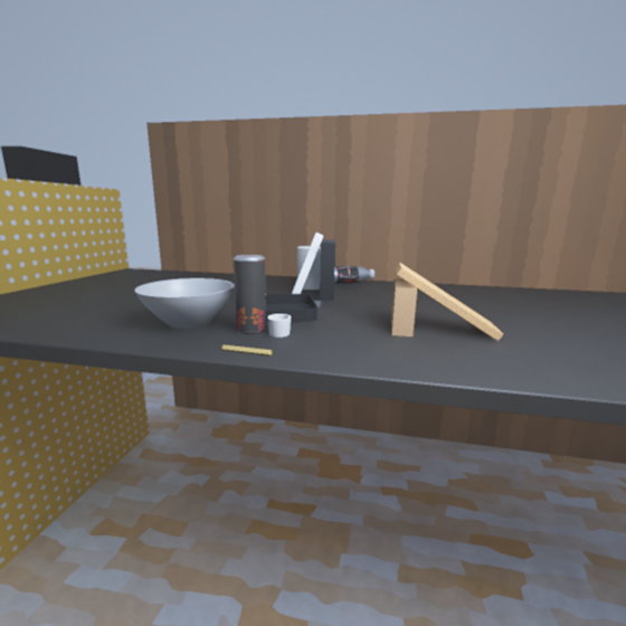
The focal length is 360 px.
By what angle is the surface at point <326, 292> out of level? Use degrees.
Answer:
90
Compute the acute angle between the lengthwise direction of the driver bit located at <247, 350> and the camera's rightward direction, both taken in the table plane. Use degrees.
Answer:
14
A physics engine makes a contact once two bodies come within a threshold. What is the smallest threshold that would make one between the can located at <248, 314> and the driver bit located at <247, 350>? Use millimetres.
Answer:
71
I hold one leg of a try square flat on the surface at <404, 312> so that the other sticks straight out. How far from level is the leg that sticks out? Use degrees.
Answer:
0
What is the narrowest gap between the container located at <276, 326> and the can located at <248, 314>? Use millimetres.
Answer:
8
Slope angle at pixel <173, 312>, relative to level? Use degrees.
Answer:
54
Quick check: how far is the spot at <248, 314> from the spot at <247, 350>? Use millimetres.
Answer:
92
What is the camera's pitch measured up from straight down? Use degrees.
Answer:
74
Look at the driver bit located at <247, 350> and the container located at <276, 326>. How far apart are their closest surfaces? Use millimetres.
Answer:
76
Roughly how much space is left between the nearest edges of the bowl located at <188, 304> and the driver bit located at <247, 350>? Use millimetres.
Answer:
97
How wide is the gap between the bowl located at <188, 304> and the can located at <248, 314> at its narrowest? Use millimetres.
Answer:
16
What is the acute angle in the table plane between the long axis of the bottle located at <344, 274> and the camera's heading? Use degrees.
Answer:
75
